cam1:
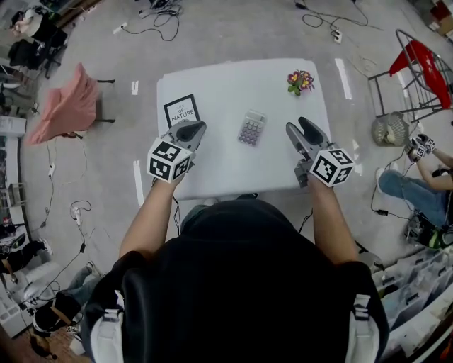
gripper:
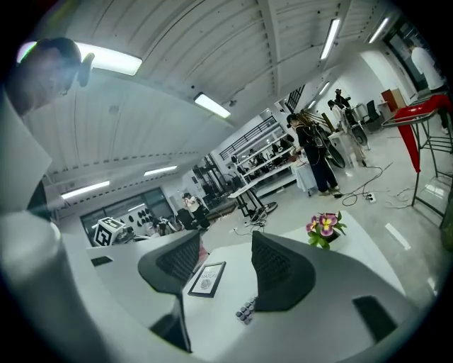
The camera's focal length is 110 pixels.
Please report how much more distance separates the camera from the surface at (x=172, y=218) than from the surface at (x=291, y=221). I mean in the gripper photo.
about 281 cm
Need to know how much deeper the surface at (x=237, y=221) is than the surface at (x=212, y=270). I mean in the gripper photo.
about 250 cm
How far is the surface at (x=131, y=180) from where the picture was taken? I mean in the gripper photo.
about 310 cm
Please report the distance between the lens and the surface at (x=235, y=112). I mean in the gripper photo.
about 315 cm
